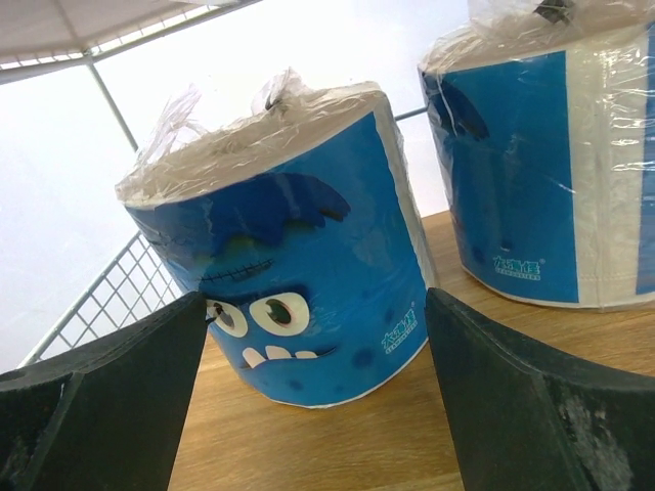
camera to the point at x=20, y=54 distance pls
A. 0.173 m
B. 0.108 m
A.
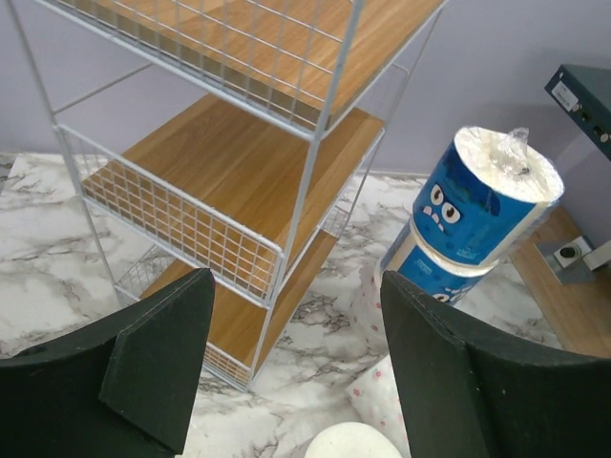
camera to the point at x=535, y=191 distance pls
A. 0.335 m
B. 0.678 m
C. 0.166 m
A.
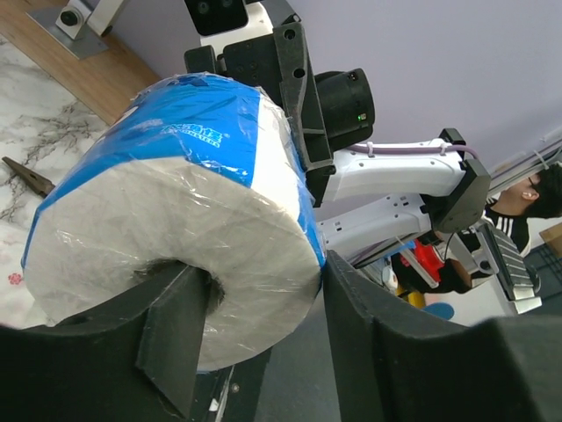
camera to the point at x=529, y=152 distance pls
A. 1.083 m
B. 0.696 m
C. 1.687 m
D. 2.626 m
B.
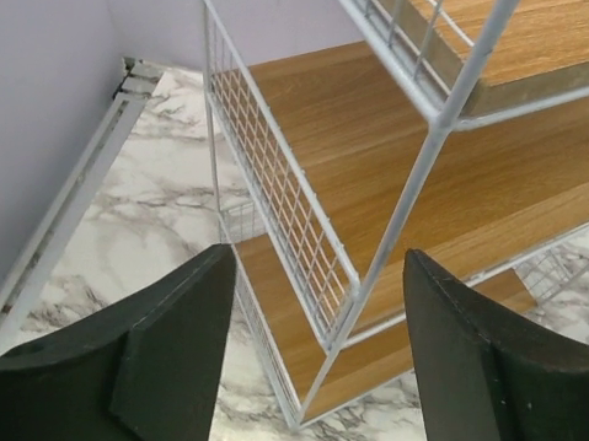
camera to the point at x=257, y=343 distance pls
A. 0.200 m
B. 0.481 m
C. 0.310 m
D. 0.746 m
B.
